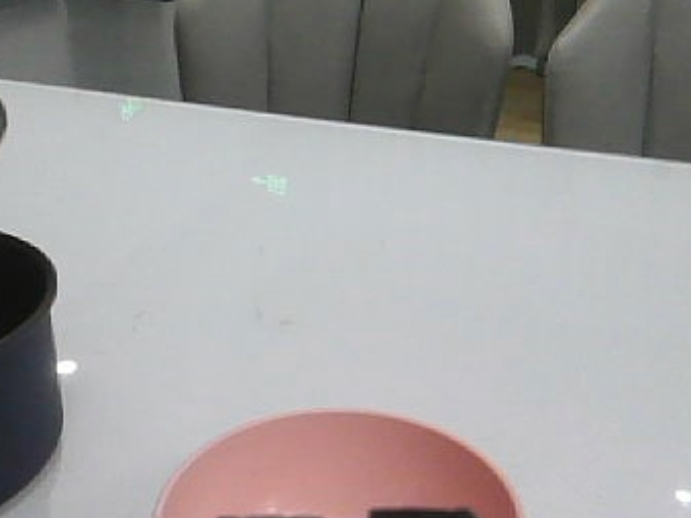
Guess how far point (539, 484) is from the lens. (in inches) Roughly is fine. Reply in plain English.

The camera is separated from point (539, 484) by 19 inches.

Say the depth of point (210, 435). (in inches) Roughly is fine. Reply in plain English.

Along the camera's viewing axis, point (210, 435) is 20 inches out.

How far apart, point to point, are point (257, 60) and point (606, 219) in inches? Roughly is fine. Reply in plain English.

A string stretched from point (257, 60) to point (606, 219) would measure 32 inches.

What depth does the camera see point (147, 478) at in inches? Roughly is fine. Reply in plain English.

The camera is separated from point (147, 478) by 19 inches.

Give the depth of point (608, 451) relative to the camera. (in inches) Roughly is fine. Reply in plain English.

Point (608, 451) has a depth from the camera of 20 inches.

Let me know whether point (196, 7) is farther from the camera than 100 inches.

No

